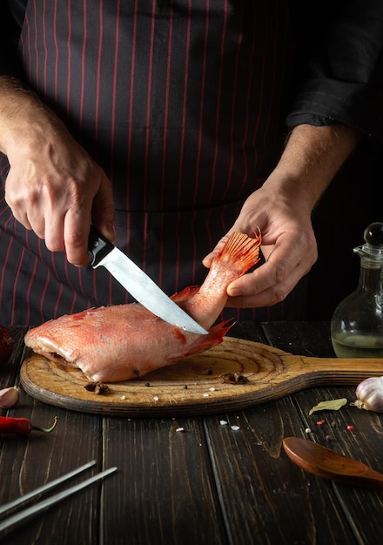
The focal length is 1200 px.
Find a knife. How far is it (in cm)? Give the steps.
Location: (138, 283)
Opposite edges: (89, 238), (205, 334)
Apparent size = √((205 − 89)² + (334 − 238)²) = 151 px
Physical size ≈ 18.0 cm
Depth = focal length × physical size ÷ apparent size = 1200 × 18.0 ÷ 151 = 143.0 cm
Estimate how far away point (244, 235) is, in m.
1.441
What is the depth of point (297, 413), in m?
1.362
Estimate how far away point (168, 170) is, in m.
1.636
